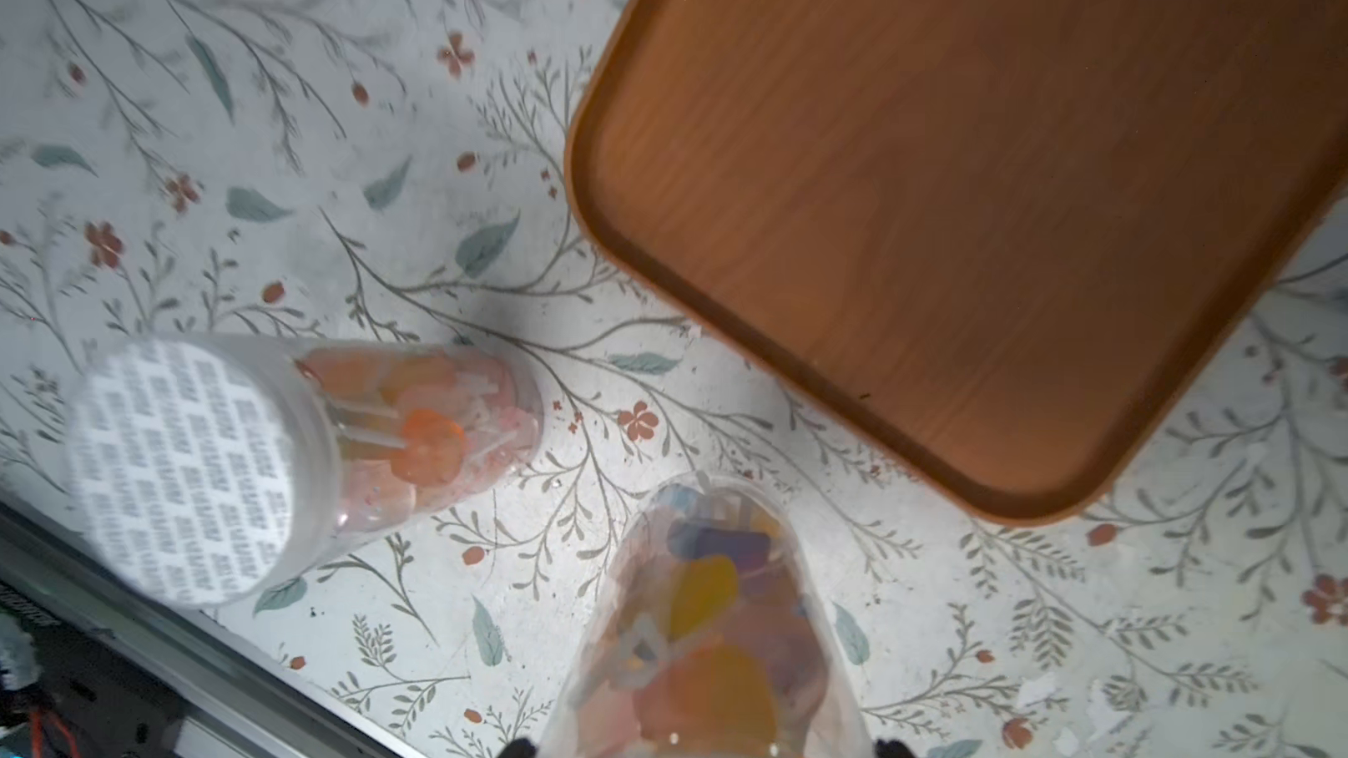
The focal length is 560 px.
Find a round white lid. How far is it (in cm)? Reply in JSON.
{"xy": [179, 446], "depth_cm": 11.4}
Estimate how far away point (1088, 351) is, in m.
0.195
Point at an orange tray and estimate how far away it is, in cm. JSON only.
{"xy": [968, 184], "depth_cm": 19.2}
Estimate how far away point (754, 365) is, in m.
0.202
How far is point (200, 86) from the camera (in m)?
0.228
